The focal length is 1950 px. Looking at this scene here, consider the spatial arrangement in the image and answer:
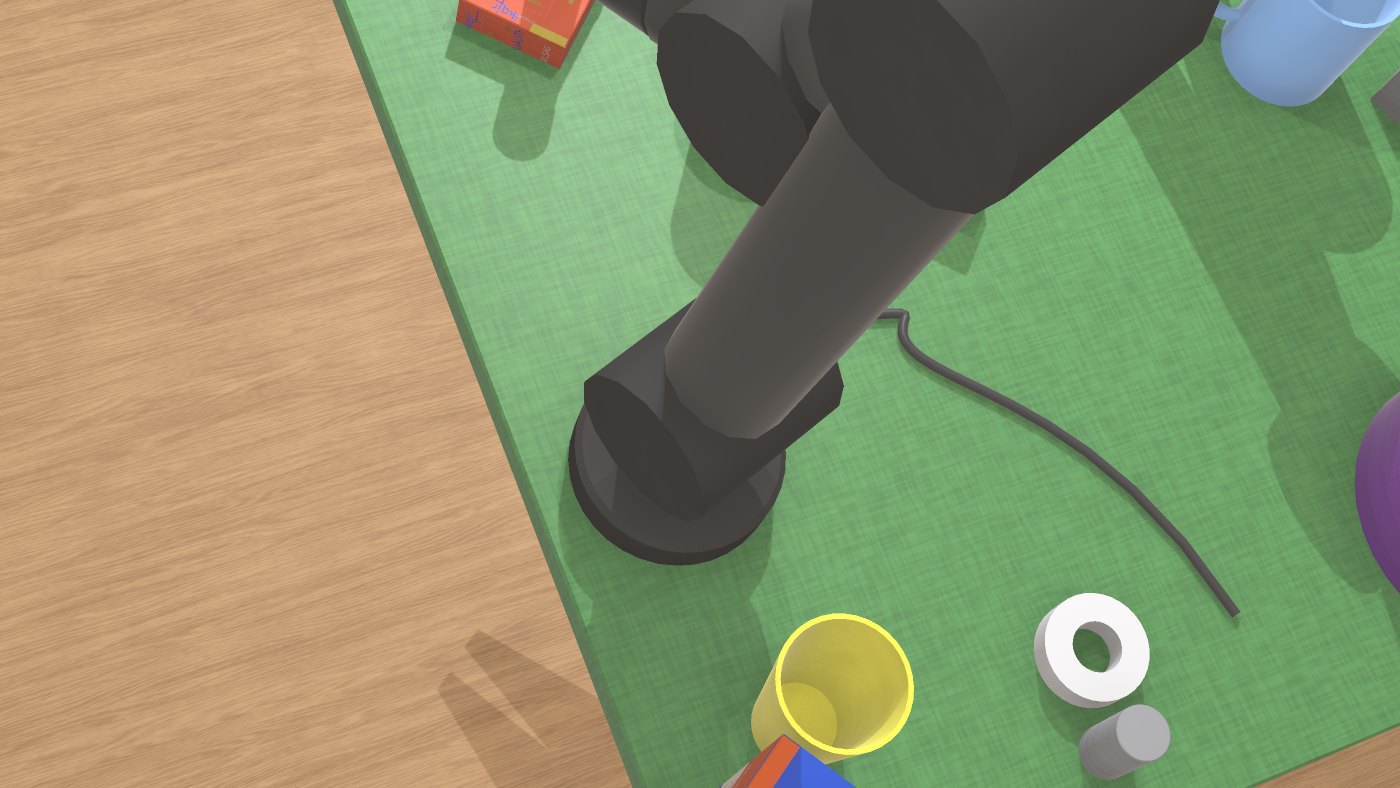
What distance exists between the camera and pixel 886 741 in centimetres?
104.9

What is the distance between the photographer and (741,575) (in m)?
1.182

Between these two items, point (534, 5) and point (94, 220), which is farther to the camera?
point (94, 220)

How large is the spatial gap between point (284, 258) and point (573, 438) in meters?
1.082

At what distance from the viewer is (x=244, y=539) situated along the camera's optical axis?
204.0 cm

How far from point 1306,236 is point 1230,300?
83 millimetres

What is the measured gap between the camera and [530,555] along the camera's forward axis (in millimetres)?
2096

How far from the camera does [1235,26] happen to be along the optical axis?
1380 millimetres

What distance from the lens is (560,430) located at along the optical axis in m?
1.192

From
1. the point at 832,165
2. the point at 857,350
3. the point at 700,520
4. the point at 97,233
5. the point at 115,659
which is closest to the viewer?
the point at 832,165

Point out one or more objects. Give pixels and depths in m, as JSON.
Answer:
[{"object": "cup", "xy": [835, 689], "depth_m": 1.147}, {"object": "cylinder", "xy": [1124, 742], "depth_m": 1.130}]

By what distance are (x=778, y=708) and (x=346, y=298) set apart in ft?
4.009

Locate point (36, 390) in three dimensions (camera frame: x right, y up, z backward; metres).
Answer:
(-0.697, 0.004, -2.052)

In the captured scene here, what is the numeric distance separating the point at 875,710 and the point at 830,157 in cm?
42.8

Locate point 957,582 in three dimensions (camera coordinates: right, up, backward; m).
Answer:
(0.159, -0.117, -1.209)

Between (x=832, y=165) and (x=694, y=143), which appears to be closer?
(x=832, y=165)

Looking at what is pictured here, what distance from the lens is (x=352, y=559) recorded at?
80.92 inches

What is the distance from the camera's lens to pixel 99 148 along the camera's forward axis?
2165 mm
